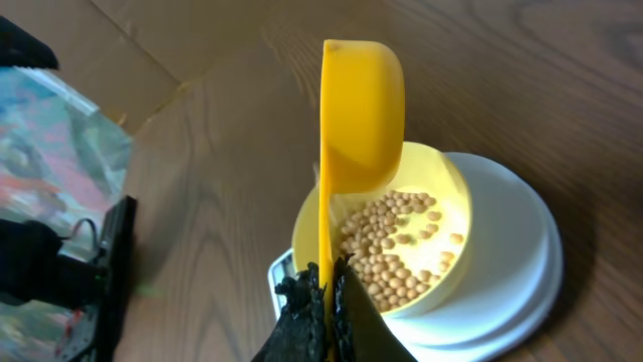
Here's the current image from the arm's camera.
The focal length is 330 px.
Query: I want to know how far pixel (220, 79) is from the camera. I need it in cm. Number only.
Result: 76.0
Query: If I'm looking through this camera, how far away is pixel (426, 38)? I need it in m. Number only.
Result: 0.418
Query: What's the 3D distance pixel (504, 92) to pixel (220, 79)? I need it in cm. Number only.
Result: 62.7
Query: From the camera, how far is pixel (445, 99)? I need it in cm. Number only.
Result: 34.0
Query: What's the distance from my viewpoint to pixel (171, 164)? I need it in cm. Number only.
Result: 63.6
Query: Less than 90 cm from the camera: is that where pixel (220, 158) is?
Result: yes
